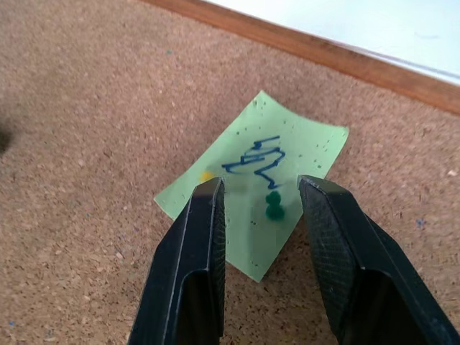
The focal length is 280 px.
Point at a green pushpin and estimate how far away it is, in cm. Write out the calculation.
Location: (273, 206)
Endpoints: (275, 191), (275, 220)
Apparent span = 220 − 191 = 29 px
Physical span ≈ 1.3 cm
Depth = focal length × physical span ÷ apparent span = 280 × 1.3 ÷ 29 = 12.6 cm
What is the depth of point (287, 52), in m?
0.174
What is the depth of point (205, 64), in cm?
17.2
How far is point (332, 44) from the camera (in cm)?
17.4
